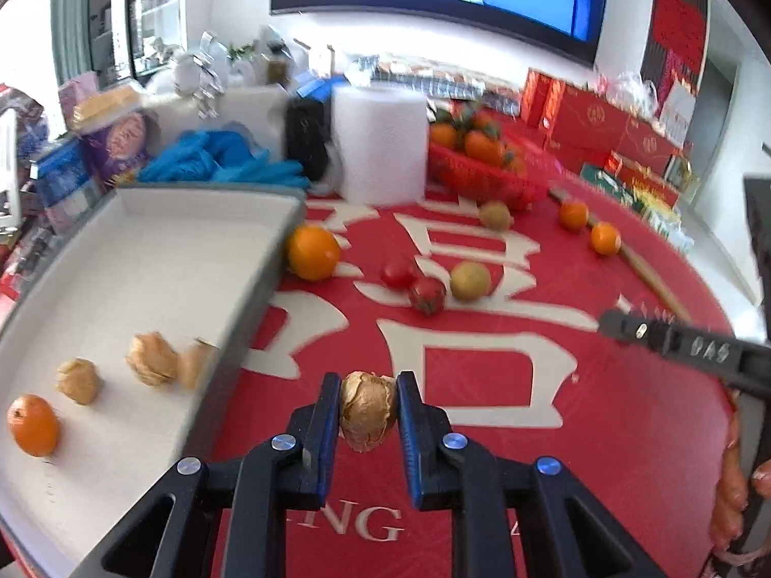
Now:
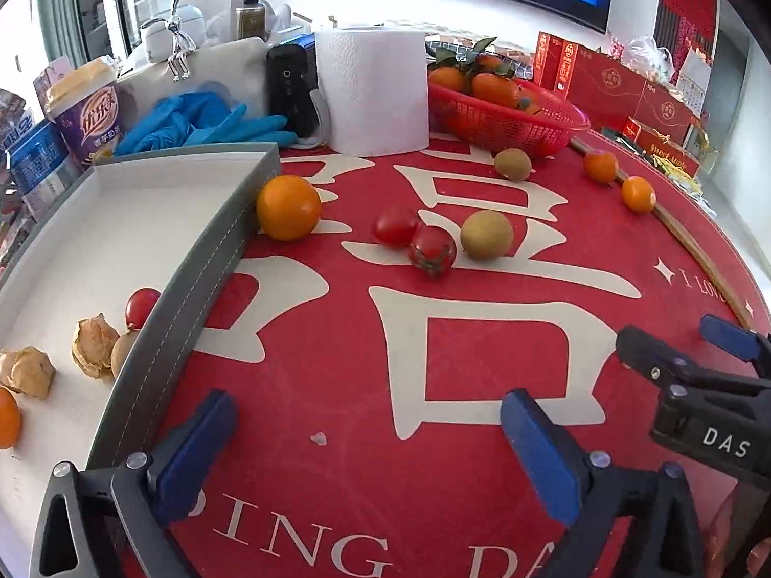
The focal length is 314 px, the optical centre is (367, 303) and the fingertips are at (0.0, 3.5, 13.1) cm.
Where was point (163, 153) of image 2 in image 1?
[192, 186]
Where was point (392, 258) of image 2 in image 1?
[396, 298]
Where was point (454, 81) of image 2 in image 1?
[449, 137]
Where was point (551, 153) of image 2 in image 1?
[530, 201]
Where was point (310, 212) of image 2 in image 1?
[331, 258]
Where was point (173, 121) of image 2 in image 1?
[199, 158]
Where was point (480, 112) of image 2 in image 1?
[470, 169]
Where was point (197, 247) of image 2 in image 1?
[251, 284]
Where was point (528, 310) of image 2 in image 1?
[502, 341]
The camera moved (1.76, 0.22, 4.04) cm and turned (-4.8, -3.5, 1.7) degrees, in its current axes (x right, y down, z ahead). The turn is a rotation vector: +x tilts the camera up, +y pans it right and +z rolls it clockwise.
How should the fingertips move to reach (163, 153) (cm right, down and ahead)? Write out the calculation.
In image 1: (192, 186)
Lens distortion: too large to triangulate
Depth: about 18.1 cm
Right of the camera: about -15.4 cm
Down from the camera: about -11.3 cm
Offset = (right, down, depth) - fingertips = (-15.4, -11.3, 18.1) - (0.0, 3.5, 13.1) = (-15.4, -14.8, 5.0) cm
Between the fingers? no
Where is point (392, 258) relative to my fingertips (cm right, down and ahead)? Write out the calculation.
In image 1: (396, 298)
Lens distortion: small
With the camera's turn undone = (396, 298) rotated by (4.8, 3.5, -1.7) degrees = (415, 270)
Shift in x = 415 - 392 = 23 px
Pixels from centre = 415 - 367 = 48 px
Depth = (focal length * move right - pixels from centre * move ahead) / shift = (314 * 1.76 - 48 * 4.04) / 23 = (552.64 - 193.92) / 23 = 358.72 / 23 = 15.6 cm
Right of the camera = (x - centre x) * depth / focal length = (392 - 367) * 15.6 / 314 = 1.2 cm
Down from the camera = (y - centre y) * depth / focal length = (258 - 303) * 15.6 / 314 = -2.2 cm
Offset = (right, down, depth) - fingertips = (1.2, -2.2, 15.6) - (0.0, 3.5, 13.1) = (1.2, -5.7, 2.5) cm
Between the fingers? no
